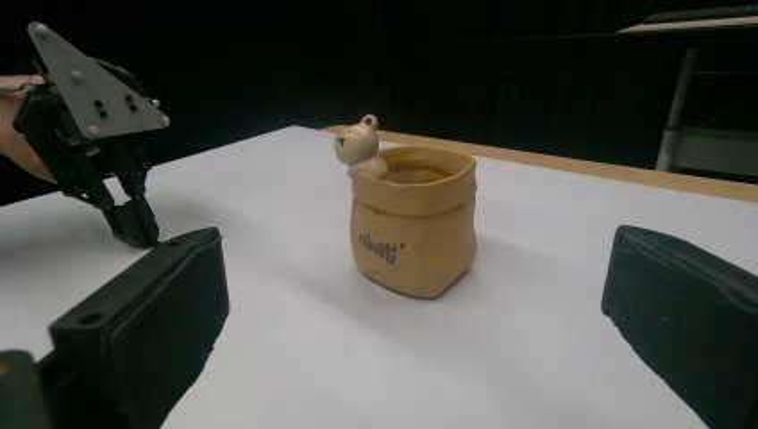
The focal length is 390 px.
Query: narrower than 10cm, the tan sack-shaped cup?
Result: Yes.
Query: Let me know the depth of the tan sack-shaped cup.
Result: From the viewpoint of this photo, the tan sack-shaped cup is 22.1cm away.
